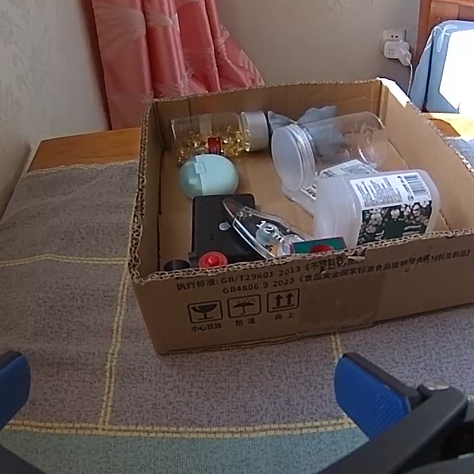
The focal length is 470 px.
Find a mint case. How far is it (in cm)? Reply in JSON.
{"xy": [208, 178], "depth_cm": 39.6}
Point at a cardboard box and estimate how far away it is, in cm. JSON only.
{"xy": [314, 289], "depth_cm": 27.5}
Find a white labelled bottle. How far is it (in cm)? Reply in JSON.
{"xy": [374, 207], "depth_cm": 28.8}
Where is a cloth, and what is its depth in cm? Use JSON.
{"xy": [74, 302], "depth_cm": 35.4}
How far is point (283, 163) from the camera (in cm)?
37.5
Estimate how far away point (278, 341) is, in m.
0.309
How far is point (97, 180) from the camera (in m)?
0.464
